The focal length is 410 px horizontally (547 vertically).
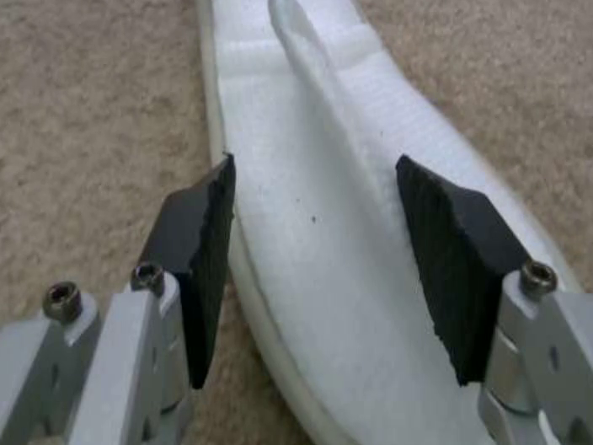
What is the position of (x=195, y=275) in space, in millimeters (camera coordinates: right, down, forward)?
(-21, 8, 87)

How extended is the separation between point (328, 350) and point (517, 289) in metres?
0.07

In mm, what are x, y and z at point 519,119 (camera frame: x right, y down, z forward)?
(121, -42, 223)

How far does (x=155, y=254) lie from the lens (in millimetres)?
90

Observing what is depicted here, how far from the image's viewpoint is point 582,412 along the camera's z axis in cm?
6.7

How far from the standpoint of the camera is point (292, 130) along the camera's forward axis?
17.9 centimetres

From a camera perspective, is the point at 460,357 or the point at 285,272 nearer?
the point at 460,357

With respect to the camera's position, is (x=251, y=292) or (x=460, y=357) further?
(x=251, y=292)

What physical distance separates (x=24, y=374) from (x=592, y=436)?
0.09 m

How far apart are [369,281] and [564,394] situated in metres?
0.09

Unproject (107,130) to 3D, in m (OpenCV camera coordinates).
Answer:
(-0.089, -0.033, 0.188)

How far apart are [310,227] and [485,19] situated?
0.18 meters

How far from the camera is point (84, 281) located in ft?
0.51

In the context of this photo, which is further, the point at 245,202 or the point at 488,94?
the point at 488,94

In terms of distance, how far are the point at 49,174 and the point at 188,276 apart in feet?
0.41

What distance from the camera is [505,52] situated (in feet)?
0.82

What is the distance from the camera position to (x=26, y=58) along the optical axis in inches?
7.89

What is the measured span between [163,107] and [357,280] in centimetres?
11.5

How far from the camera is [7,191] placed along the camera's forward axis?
167 millimetres

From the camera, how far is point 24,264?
0.506ft

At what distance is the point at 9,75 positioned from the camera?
194 mm

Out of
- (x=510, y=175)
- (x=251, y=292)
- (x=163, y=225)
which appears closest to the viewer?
(x=163, y=225)

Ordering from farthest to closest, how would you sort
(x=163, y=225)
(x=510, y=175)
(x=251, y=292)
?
(x=510, y=175), (x=251, y=292), (x=163, y=225)
